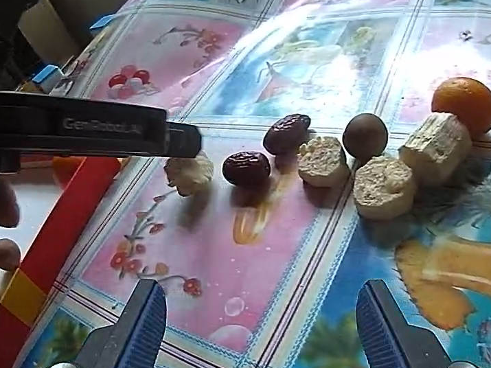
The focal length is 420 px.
Query: In the frame, which way do you look from the orange near (465,104) to find the chunk near (383,185): down or up?
Result: down
Query: On the image's horizontal axis, does the orange near (465,104) fall left or right of the chunk near (383,185)?
Result: right
Query: Does the chunk near (383,185) have a width larger than 10 millimetres? Answer yes or no.
Result: yes
